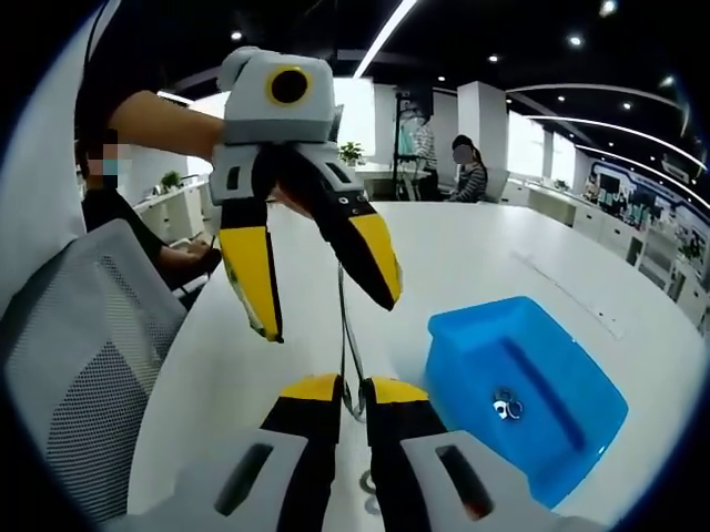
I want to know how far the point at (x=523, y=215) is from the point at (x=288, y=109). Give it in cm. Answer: 94 cm
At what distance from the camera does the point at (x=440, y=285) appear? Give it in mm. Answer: 308 mm
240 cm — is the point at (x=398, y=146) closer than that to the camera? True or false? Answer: true
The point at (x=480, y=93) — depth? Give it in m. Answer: 2.75 m
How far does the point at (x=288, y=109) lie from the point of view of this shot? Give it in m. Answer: 0.12 m
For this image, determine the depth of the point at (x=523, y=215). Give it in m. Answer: 0.73 m
